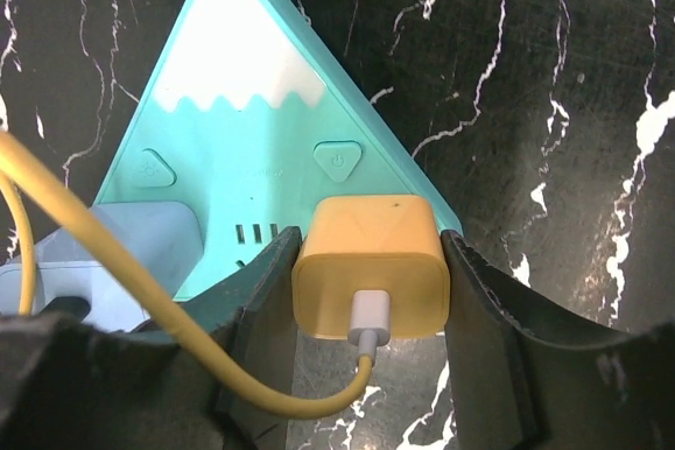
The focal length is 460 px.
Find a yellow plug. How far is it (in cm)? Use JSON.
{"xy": [366, 241], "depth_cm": 12.3}
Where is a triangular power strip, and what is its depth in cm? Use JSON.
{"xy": [252, 127], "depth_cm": 15.1}
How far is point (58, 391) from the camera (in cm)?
3.9
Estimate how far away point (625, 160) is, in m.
0.182
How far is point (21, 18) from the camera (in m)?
0.199
